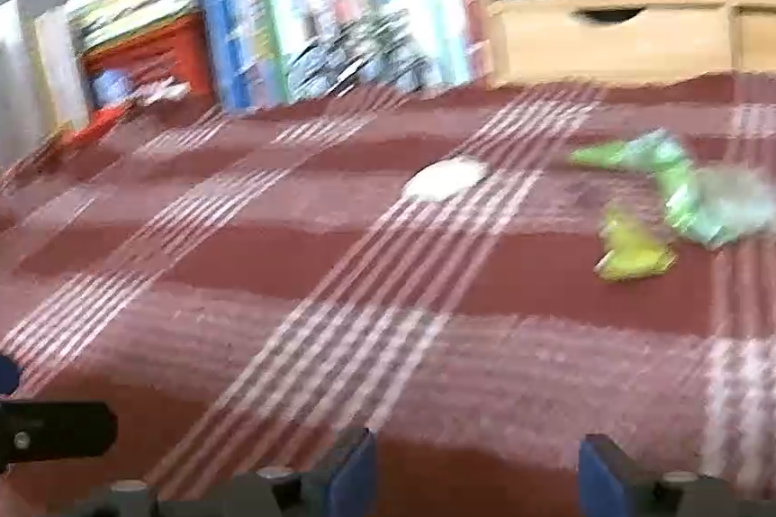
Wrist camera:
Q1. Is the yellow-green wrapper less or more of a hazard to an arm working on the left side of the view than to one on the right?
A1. less

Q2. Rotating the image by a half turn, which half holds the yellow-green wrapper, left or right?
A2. left

